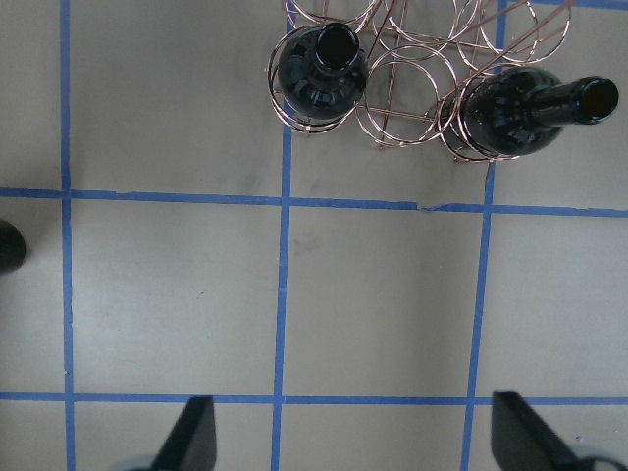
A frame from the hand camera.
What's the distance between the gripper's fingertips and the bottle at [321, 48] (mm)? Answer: 193
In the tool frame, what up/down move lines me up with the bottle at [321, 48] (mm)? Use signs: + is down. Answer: -152
